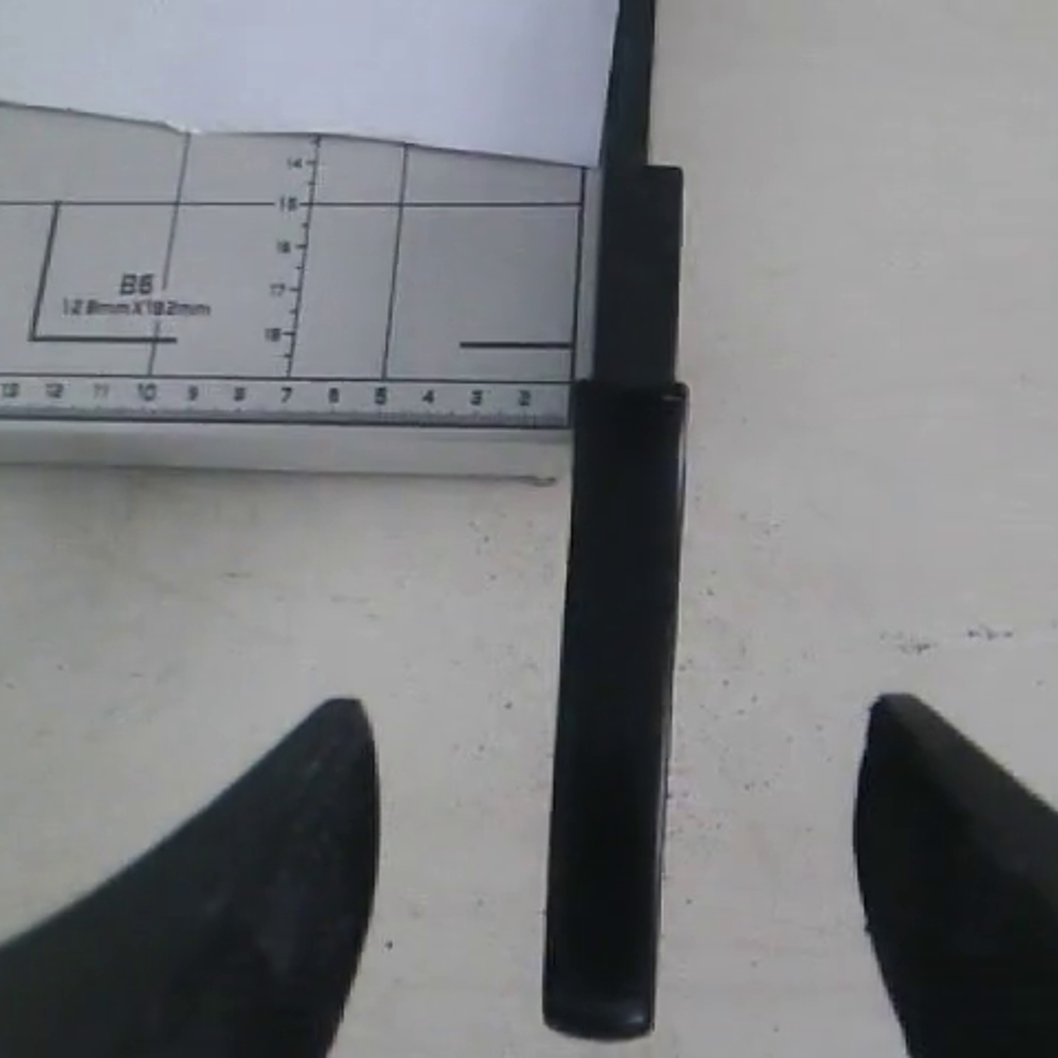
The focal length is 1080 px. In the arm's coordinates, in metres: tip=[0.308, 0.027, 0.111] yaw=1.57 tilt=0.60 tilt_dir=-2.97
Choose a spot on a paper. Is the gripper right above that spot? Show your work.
Paper: at (461, 76)
Spot straight below the gripper: (674, 756)
Offset right in the picture ≈ -0.046 m
Offset up in the picture ≈ 0.148 m
Picture right, in the arm's axes = (cos(yaw), sin(yaw)) = (cos(1.57), sin(1.57)) = (0.001, 1.000)
Picture up, in the arm's axes = (-sin(yaw), cos(yaw)) = (-1.000, 0.001)
Move = offset right * picture right + offset up * picture up = -0.046 * (0.001, 1.000) + 0.148 * (-1.000, 0.001) = (-0.148, -0.046) m
New position = tip + move = (0.308, 0.027) + (-0.148, -0.046) = (0.160, -0.019) m
Length of the move = sqrt((-0.148)^2 + (-0.046)^2) = 0.155 m
Lined up (within 0.02 m)? 0.155 >= 0.02, so no
